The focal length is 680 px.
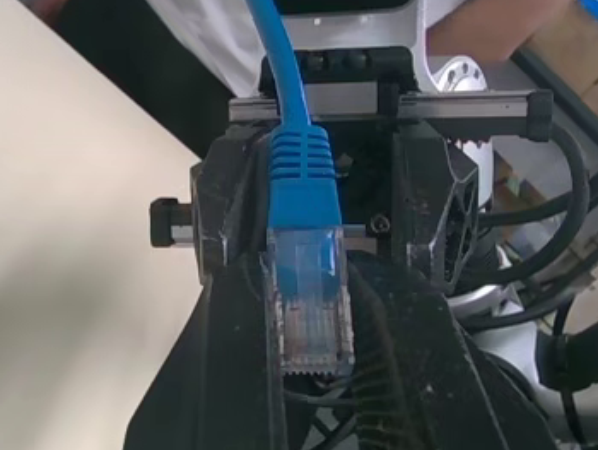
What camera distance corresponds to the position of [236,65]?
0.762 meters

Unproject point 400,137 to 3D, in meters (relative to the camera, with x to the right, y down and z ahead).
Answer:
(0.022, -0.020, 0.152)

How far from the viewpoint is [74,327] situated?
32.2 cm

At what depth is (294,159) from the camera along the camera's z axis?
109 mm

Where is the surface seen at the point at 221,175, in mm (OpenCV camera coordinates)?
(-16, -10, 134)

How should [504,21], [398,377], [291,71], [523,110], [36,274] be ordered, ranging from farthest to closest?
[504,21]
[36,274]
[523,110]
[291,71]
[398,377]

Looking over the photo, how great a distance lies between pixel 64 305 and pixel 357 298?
0.270 meters

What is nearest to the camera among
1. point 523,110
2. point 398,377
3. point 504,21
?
point 398,377

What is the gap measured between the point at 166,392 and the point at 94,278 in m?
0.315

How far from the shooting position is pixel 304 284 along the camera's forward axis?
9.2 centimetres

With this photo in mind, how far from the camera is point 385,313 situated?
0.080 meters

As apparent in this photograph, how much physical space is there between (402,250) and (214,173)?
41mm

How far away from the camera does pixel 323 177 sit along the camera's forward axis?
0.346 ft

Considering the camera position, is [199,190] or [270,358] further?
[199,190]

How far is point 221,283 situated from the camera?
0.286 feet

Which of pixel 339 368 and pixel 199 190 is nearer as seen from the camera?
pixel 339 368

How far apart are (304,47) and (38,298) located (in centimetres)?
20.2

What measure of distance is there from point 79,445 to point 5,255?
10.3 cm

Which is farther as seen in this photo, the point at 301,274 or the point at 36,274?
the point at 36,274

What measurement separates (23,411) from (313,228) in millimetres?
214

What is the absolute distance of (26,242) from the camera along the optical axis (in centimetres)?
33.9

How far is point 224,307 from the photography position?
0.263 ft

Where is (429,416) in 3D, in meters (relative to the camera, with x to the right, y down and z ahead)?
(0.012, 0.018, 0.064)
